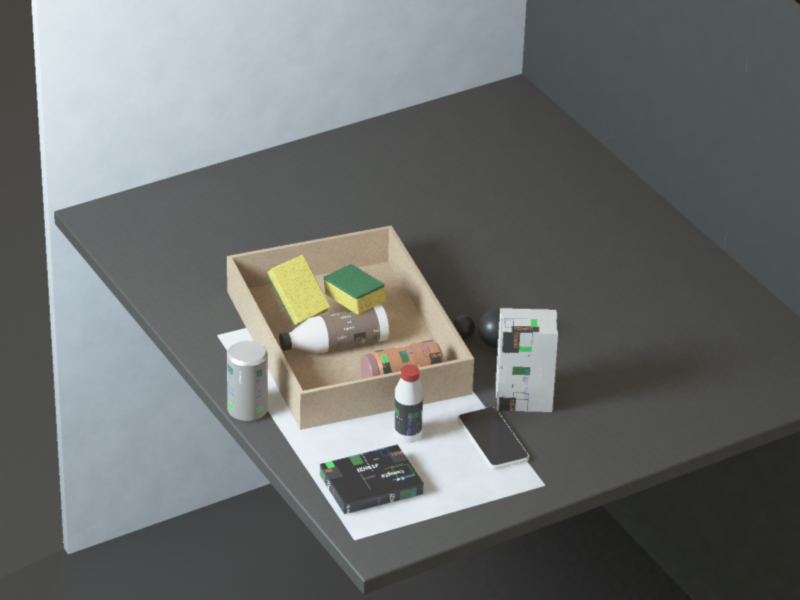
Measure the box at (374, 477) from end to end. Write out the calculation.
True size ≈ 14.2 cm
Opposite edges: (328, 489), (413, 468)
Apparent size = √((413 − 328)² + (489 − 468)²) = 88 px
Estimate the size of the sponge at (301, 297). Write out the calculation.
True size ≈ 10.3 cm
Opposite edges: (284, 263), (312, 317)
Apparent size = √((312 − 284)² + (317 − 263)²) = 61 px
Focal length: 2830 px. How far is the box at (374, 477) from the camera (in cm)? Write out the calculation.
Depth = focal length × true size ÷ apparent size = 2830 × 14.2 ÷ 88 = 456.7 cm
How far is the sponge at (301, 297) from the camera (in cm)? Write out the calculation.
Depth = focal length × true size ÷ apparent size = 2830 × 10.3 ÷ 61 = 477.9 cm
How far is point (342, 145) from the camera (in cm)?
528.2
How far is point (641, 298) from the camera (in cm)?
491.9
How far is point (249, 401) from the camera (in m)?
4.588
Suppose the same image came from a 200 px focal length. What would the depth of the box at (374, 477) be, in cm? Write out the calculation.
Depth = focal length × true size ÷ apparent size = 200 × 14.2 ÷ 88 = 32.3 cm
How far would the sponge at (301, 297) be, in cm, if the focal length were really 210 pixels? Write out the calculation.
Depth = focal length × true size ÷ apparent size = 210 × 10.3 ÷ 61 = 35.5 cm
